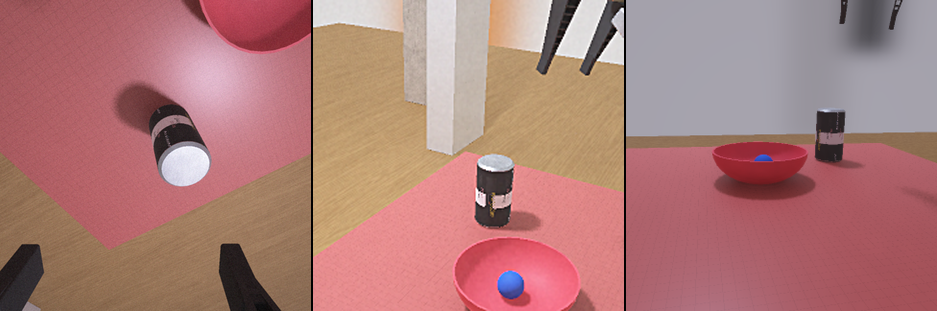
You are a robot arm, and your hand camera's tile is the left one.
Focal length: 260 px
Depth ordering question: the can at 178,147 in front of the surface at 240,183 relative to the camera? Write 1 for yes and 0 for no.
1

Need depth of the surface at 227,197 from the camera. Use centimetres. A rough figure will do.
143 centimetres.

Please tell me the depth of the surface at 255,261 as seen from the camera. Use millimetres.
1787 millimetres.

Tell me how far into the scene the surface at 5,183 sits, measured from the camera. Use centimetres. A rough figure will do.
122 centimetres.

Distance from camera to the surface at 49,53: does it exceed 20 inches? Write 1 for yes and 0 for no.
0

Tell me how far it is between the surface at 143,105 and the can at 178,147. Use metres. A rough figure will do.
0.12 metres.

